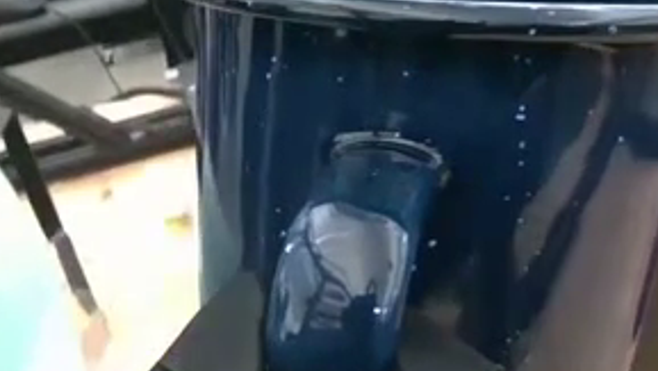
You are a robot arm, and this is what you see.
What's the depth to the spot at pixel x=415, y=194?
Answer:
9.3 cm
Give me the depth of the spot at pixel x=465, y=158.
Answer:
9.9 cm
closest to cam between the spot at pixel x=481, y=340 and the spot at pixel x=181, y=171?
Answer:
the spot at pixel x=481, y=340
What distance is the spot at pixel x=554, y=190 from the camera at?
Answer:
10.3 cm
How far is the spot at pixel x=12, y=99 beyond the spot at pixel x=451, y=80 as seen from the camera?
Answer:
54.8 cm
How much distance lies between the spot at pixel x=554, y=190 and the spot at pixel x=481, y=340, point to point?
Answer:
2.4 cm
